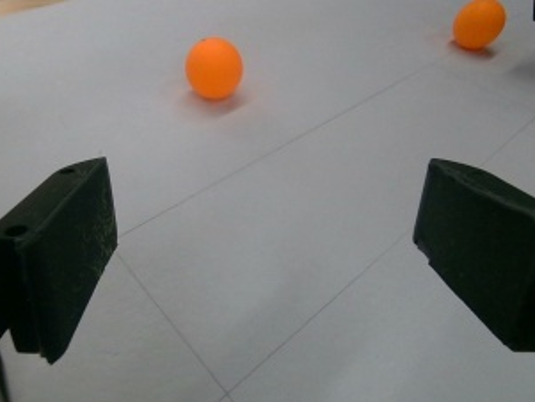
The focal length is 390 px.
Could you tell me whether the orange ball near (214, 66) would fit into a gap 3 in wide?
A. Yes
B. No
A.

